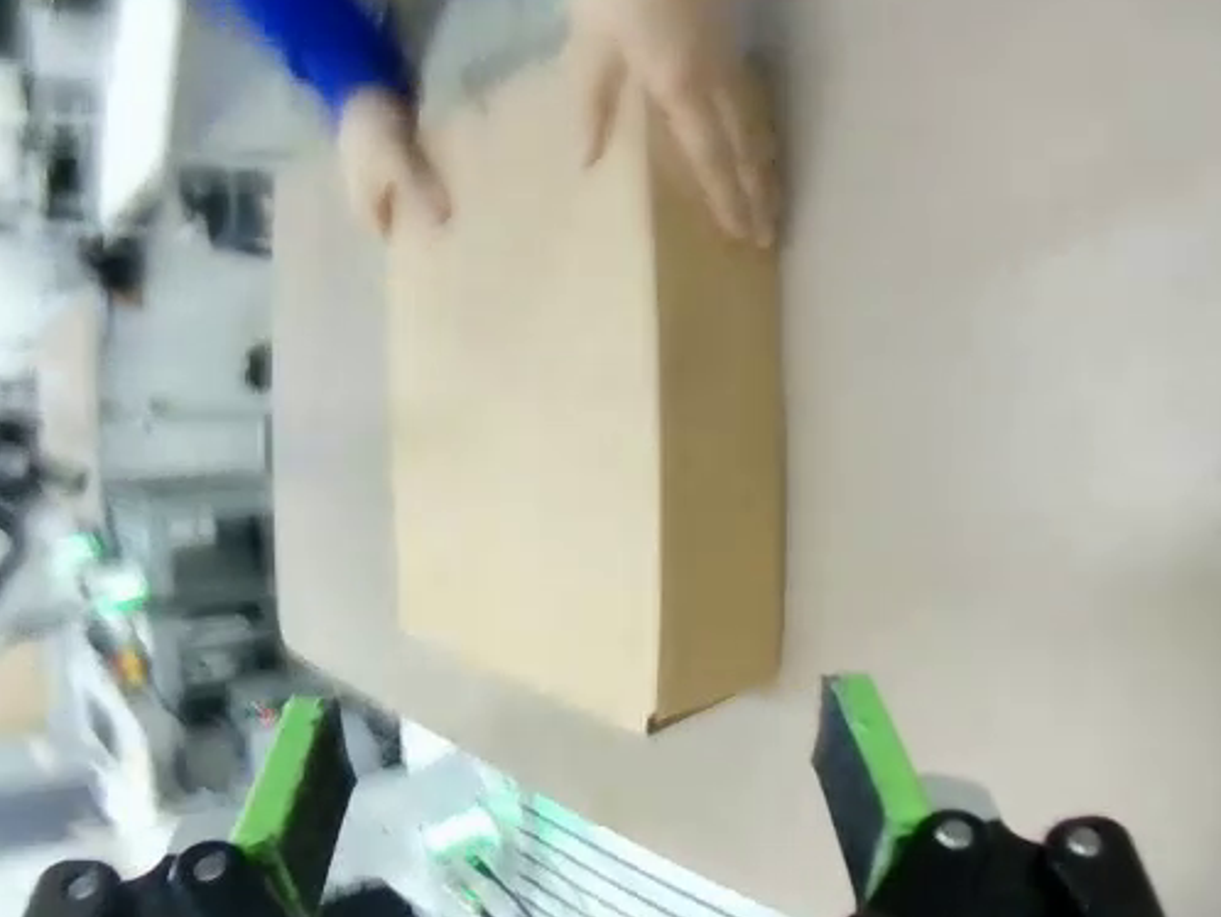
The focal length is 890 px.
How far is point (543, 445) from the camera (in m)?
0.482
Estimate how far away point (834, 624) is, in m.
0.452
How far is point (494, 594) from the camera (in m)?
0.515
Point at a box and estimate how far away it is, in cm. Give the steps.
Position in the image: (584, 342)
Opposite edges: (575, 95), (596, 715)
Apparent span = sqrt((596 - 575)^2 + (715 - 95)^2) = 620 px
Real span ≈ 32.2 cm
Depth = focal length * real span / apparent span = 890 * 32.2 / 620 = 46.2 cm
